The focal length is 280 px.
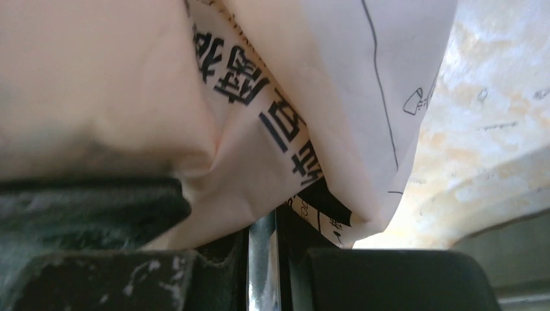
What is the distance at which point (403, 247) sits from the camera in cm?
24.0

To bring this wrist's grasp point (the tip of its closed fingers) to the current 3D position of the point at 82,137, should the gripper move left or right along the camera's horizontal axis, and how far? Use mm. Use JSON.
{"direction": "left", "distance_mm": 31}

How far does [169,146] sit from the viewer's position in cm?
6.4

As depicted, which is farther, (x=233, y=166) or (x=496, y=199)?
(x=496, y=199)

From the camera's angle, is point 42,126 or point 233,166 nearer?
point 42,126

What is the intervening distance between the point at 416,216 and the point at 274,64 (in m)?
0.190

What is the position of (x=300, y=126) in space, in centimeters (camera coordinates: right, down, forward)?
(0.7, -0.9, 8.3)

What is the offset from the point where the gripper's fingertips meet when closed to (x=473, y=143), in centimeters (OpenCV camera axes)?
(11.9, -2.9, 1.2)

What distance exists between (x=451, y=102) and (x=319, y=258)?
154 millimetres

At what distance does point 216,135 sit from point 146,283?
0.048 metres

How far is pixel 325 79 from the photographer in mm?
75

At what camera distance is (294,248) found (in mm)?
75

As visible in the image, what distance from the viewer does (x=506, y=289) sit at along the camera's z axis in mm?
147

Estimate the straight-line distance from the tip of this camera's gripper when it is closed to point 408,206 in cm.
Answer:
12.0

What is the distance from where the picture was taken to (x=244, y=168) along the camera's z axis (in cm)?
7.9

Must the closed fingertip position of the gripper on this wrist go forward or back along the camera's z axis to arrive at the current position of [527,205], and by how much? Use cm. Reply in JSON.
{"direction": "forward", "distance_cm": 2.7}

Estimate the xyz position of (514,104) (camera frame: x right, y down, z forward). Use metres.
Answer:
(0.122, -0.027, 0.141)

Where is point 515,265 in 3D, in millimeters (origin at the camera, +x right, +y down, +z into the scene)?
(133, 60, 154)

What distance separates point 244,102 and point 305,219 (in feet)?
0.163

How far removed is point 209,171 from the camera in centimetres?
7.4

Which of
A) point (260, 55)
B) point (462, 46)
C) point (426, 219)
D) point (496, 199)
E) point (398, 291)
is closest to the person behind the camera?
point (398, 291)

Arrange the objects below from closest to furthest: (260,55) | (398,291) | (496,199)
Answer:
(398,291) → (260,55) → (496,199)

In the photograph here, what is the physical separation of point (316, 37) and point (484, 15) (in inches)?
4.05

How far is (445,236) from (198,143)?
221 millimetres

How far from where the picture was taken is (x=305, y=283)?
31 mm

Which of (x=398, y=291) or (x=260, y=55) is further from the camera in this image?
(x=260, y=55)

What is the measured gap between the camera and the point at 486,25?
0.124 metres
